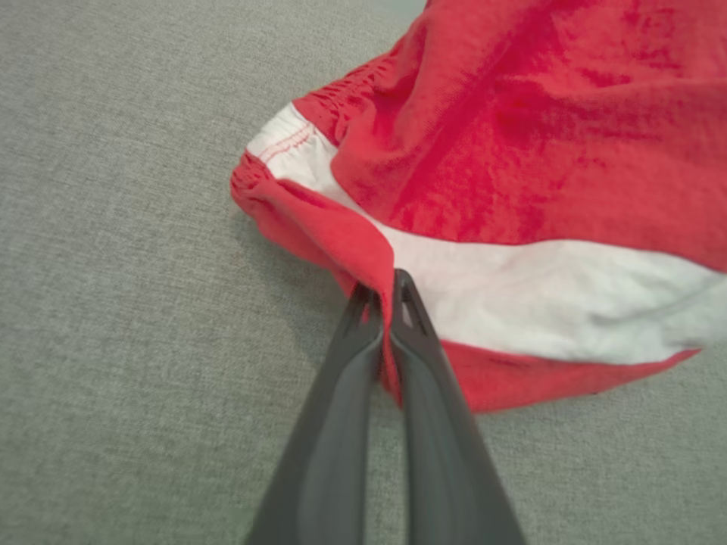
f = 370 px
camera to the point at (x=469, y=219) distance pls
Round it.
It's 12 cm away.

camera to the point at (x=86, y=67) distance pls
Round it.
It's 16 cm away.

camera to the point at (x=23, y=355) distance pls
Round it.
It's 10 cm away.

